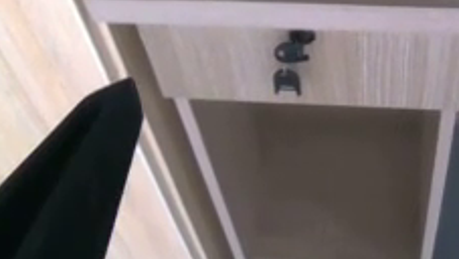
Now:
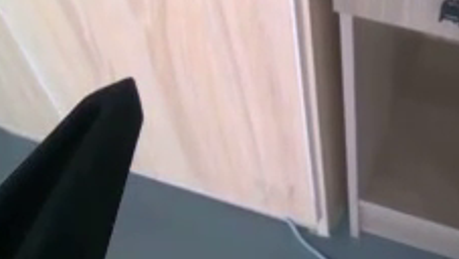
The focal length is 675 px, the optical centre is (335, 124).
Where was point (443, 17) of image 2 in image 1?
[279, 88]
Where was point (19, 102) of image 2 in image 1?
out of view
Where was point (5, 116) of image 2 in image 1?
out of view
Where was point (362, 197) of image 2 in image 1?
out of view
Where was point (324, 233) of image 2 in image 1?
out of view
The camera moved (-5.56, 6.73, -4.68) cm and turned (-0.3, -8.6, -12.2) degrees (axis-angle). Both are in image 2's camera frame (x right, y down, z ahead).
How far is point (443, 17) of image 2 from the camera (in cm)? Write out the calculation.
In image 1: (279, 88)
Lens distortion: small
With the camera's turn undone = (279, 88) rotated by (0.3, 8.6, 12.2) degrees = (389, 84)
Shift in y = 84 - 17 = 67 px
Pixels from centre = 84 - 124 = -40 px
Depth = (focal length * move down - pixels from centre * move ahead) / shift = (675 * 6.73 - (-40) * (-4.68)) / 67 = (4542.75 - 187.2) / 67 = 4355.55 / 67 = 65.0 cm
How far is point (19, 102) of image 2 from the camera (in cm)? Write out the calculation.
In image 1: out of view, so can't triangulate
Depth by eye ~ 108.7 cm
